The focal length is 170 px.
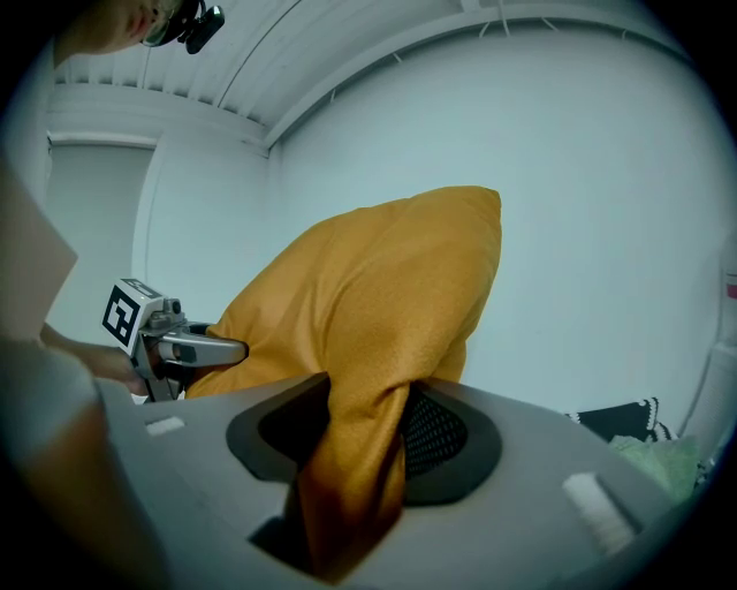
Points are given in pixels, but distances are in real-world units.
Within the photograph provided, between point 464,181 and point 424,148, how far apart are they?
0.258m

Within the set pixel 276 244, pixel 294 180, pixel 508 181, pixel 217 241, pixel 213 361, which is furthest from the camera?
pixel 276 244

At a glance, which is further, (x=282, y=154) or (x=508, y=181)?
(x=282, y=154)

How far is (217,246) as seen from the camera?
0.948 meters

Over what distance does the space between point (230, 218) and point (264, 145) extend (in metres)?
0.802

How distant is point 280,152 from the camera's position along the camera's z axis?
1.231 metres

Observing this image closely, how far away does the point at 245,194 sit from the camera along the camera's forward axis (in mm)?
1113

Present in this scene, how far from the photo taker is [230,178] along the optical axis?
0.995 metres

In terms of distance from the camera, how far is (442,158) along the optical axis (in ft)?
1.987

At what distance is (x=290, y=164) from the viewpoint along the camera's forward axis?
1.161 m

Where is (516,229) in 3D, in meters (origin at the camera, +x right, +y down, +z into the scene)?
(0.544, -0.222, 0.496)

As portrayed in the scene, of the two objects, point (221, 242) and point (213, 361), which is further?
point (221, 242)

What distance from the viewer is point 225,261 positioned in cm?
99.8

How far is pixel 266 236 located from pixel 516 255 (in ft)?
5.250

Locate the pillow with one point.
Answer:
[358, 461]

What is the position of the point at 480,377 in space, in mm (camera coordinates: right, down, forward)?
(475, 360, 604)

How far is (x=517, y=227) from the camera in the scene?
0.492 metres

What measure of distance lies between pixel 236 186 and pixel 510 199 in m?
1.707
